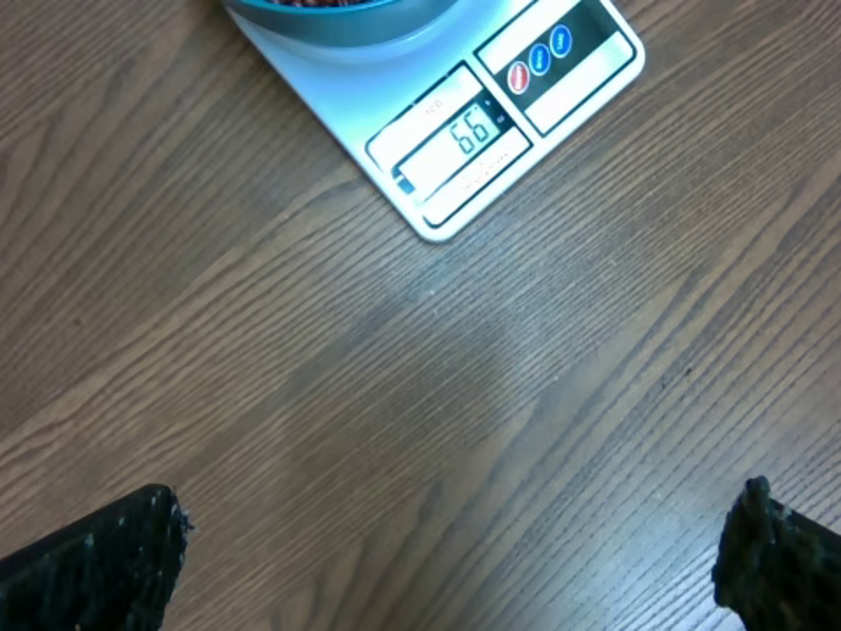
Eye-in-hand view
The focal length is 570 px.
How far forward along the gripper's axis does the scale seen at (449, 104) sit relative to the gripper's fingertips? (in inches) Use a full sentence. The axial distance from the jaws to the scale seen at (449, 104) is 9.2 inches.
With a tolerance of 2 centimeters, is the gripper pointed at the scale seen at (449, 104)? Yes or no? no
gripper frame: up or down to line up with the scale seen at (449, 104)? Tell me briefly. It's up.
